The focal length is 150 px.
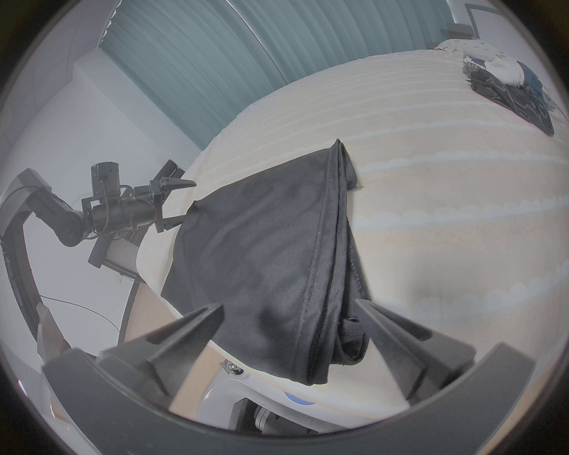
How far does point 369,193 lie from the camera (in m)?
0.144

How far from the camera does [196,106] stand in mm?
1418

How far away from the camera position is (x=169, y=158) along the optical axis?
1698 millimetres

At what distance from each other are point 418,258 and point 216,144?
2.992ft

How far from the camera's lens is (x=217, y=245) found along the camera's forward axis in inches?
7.91

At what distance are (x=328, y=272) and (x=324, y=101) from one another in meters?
0.452

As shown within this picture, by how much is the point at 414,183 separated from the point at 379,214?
53 mm

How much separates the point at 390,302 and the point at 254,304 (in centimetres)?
11.4

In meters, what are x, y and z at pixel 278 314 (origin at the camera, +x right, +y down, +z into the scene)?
(-0.005, 0.072, 0.118)

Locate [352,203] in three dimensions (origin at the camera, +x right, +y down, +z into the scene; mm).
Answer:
(69, -25, 148)

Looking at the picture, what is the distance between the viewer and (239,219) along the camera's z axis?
7.96 inches

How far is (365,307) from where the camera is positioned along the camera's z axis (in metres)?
0.078

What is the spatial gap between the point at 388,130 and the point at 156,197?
395 mm

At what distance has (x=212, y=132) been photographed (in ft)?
5.846

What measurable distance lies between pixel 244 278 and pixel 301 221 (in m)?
0.083

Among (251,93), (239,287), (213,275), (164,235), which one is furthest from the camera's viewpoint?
(251,93)

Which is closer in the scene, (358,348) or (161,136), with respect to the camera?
(358,348)

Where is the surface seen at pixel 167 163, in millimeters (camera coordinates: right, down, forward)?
(-1599, -878, 1695)

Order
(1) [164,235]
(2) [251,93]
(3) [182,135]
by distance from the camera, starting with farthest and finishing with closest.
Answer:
1. (3) [182,135]
2. (2) [251,93]
3. (1) [164,235]

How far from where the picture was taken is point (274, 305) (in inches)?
4.86

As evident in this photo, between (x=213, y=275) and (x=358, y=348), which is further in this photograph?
(x=213, y=275)

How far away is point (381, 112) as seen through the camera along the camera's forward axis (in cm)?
20.2

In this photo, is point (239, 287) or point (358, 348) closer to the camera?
point (358, 348)
